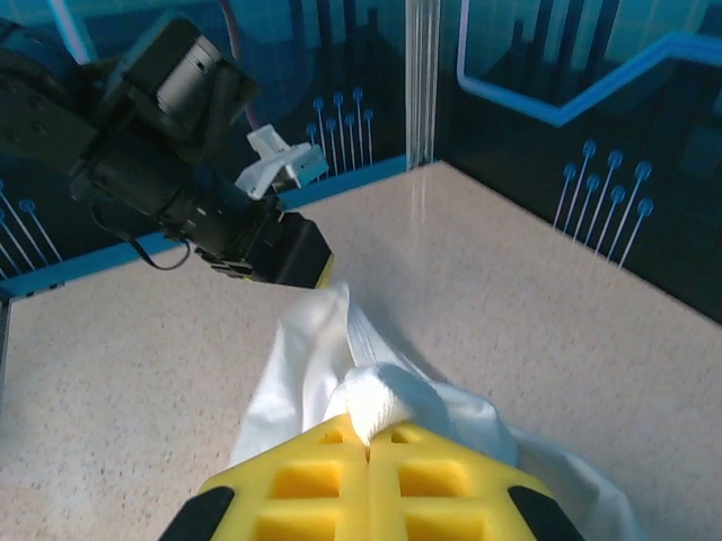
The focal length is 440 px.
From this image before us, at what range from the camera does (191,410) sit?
0.43m

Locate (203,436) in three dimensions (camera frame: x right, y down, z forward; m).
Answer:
(-0.148, 0.151, 0.409)

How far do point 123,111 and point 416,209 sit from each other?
1.612 ft

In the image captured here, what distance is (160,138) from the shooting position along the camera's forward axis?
27.5 centimetres

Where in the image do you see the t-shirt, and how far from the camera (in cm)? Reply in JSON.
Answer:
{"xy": [306, 361], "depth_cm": 46.5}

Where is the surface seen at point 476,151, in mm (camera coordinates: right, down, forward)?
(190, -206, 734)

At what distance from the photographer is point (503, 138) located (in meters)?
0.67

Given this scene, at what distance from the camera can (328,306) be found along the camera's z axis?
1.603 feet

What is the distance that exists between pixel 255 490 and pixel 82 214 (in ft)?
2.32

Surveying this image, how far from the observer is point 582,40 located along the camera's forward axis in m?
0.51

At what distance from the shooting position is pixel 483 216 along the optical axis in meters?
0.67

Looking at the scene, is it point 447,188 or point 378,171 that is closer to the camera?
point 447,188

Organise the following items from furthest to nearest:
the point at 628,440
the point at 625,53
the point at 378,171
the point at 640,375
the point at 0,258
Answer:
the point at 378,171
the point at 0,258
the point at 625,53
the point at 640,375
the point at 628,440

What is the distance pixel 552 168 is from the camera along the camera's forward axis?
0.61 metres

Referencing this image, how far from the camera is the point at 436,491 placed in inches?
2.84

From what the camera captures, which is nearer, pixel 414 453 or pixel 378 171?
pixel 414 453

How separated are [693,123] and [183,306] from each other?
598mm

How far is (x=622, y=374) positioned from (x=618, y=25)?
14.53 inches
